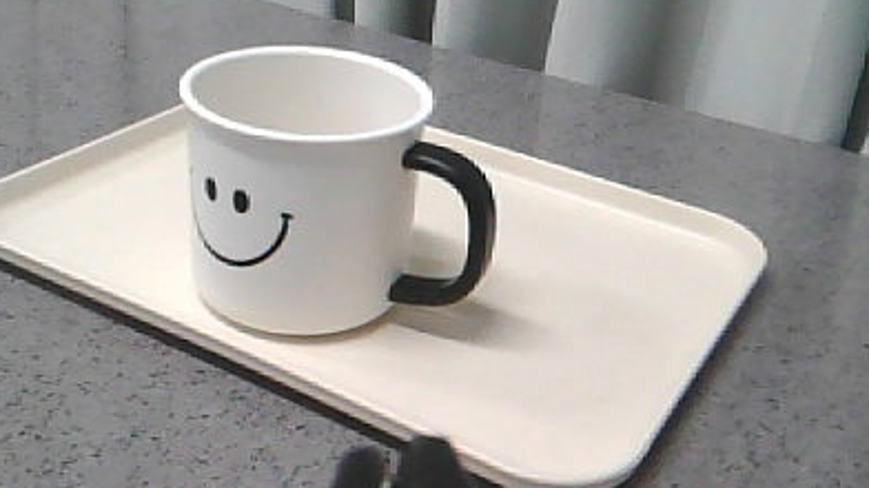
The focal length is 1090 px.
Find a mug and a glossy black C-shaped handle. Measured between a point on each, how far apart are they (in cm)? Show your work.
Mug: pixel (311, 151), depth ≈ 36.7 cm
Glossy black C-shaped handle: pixel (428, 158), depth ≈ 38.8 cm
Offset across the image ≈ 4.0 cm
Depth offset = 38.8 - 36.7 = 2.1 cm
Total distance = √(offset across the image² + depth offset²) = √(4.0² + 2.1²) = 4.5 cm
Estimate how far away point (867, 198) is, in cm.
57.5
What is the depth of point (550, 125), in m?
0.635
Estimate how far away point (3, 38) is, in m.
0.687
